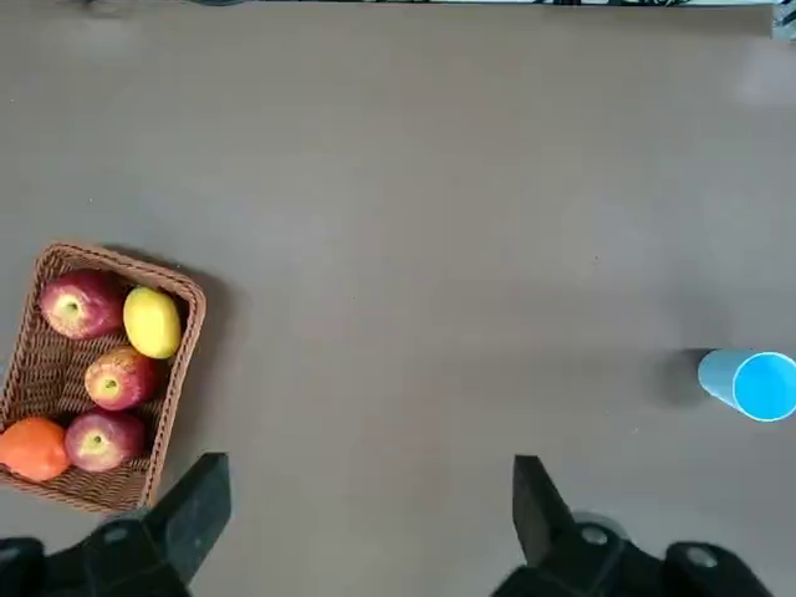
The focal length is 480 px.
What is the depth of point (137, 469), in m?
0.605
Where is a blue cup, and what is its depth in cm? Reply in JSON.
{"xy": [755, 382], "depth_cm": 53.8}
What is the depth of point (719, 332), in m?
0.600
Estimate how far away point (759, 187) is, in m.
0.587
